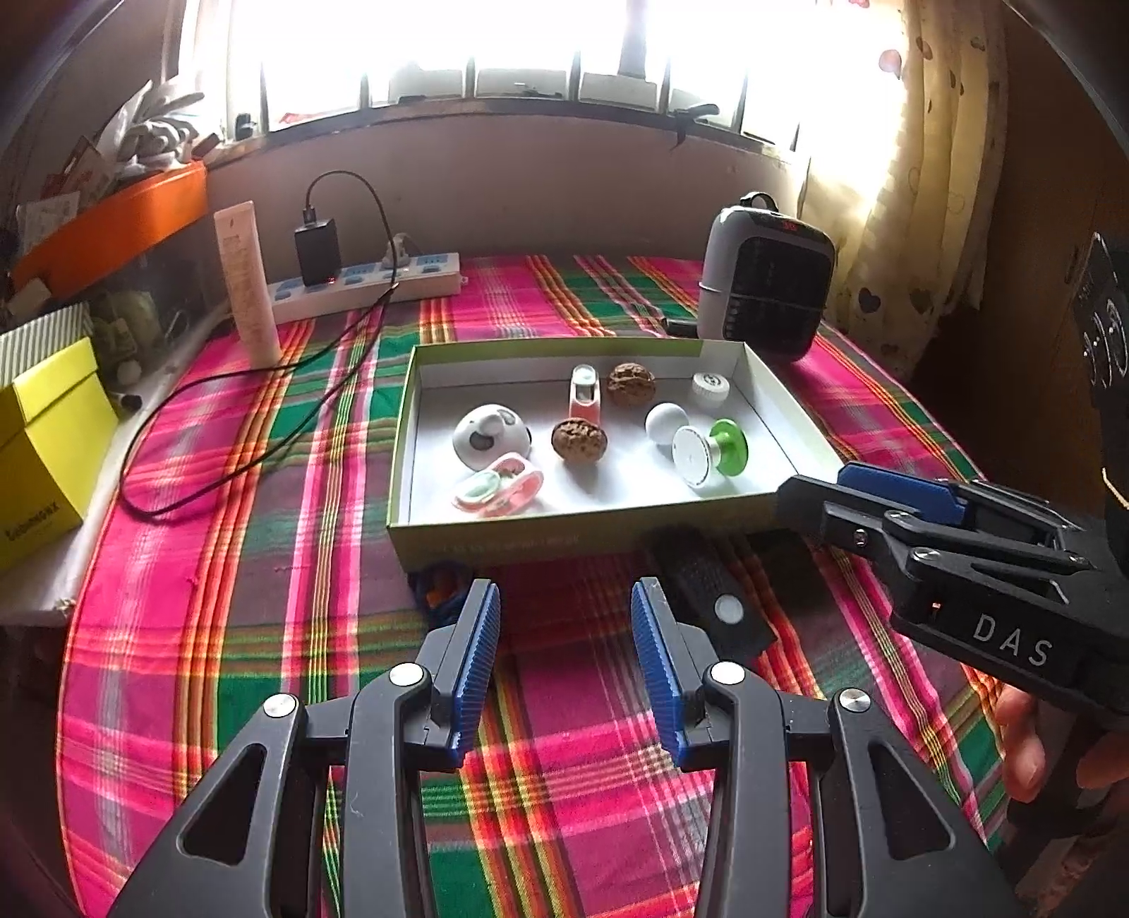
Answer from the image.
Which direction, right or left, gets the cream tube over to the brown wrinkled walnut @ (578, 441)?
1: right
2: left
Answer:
1: right
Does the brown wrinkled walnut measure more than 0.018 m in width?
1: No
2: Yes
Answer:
2: Yes
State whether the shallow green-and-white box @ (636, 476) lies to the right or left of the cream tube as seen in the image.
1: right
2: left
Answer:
1: right
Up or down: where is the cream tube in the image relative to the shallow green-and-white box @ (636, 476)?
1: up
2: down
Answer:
1: up
